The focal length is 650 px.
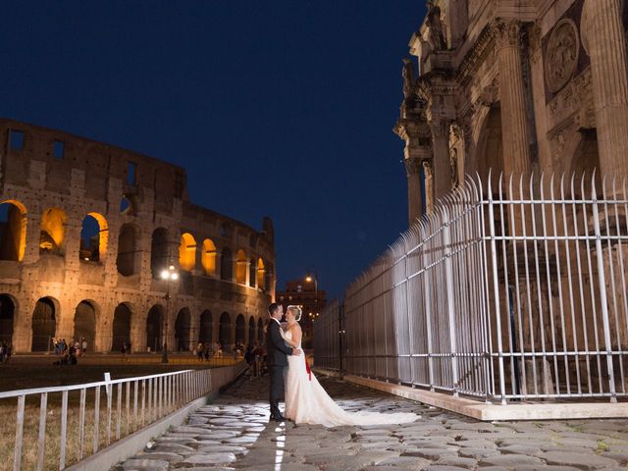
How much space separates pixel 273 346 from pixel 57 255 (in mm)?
36323

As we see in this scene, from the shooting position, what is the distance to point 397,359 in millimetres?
11828

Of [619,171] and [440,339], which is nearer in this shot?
[440,339]

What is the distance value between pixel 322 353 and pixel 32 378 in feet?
35.4

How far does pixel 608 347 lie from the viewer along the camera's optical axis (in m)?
7.62

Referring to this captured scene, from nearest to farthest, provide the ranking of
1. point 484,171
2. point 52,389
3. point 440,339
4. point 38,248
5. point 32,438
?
point 52,389 < point 32,438 < point 440,339 < point 484,171 < point 38,248

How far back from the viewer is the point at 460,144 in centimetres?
2169

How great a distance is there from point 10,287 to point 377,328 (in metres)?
31.1

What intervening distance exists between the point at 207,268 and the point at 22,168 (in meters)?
18.5

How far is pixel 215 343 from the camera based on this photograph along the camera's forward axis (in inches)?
2042

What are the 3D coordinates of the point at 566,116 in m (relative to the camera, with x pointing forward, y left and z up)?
(14.76, -5.76, 2.72)

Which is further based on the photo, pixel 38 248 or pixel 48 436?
pixel 38 248

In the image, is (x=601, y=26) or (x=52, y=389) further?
(x=601, y=26)

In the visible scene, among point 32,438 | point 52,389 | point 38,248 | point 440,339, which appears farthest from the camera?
point 38,248

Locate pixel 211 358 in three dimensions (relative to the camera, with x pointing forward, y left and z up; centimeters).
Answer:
(3991, 632, -759)

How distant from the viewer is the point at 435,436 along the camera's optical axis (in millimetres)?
6371

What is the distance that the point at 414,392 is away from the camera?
1020 centimetres

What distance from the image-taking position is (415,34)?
2684 centimetres

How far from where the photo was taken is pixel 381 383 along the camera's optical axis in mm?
12898

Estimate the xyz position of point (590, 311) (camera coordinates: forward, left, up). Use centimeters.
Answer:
(1387, -592, -163)

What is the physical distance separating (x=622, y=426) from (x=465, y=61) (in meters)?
15.6

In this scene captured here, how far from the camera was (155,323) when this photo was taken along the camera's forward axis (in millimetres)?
48875

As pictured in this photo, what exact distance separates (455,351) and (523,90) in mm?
9534
